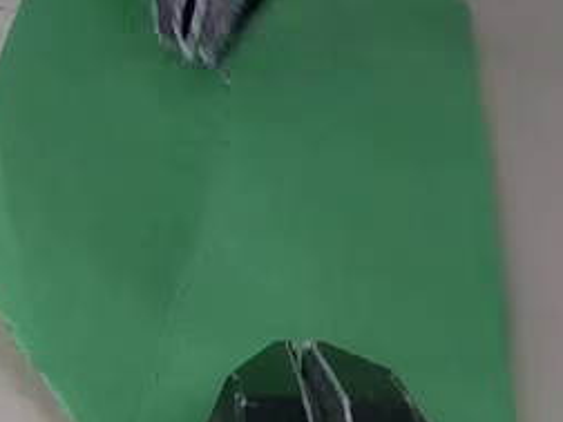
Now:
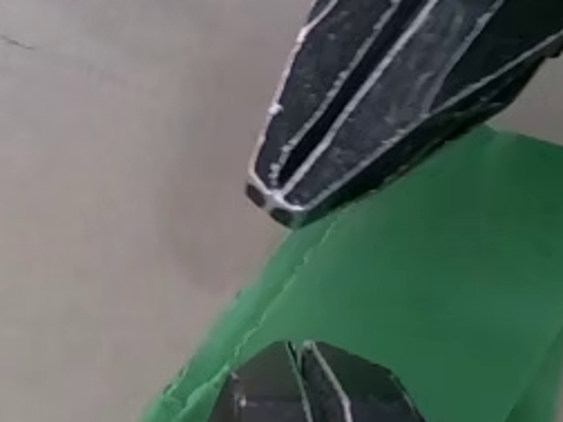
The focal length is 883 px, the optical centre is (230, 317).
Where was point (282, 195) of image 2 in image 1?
moved
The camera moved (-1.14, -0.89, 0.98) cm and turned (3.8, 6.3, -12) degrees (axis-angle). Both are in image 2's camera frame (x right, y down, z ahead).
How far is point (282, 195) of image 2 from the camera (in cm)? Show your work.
In image 1: it moved, so can't triangulate
Estimated depth ≈ 10.0 cm
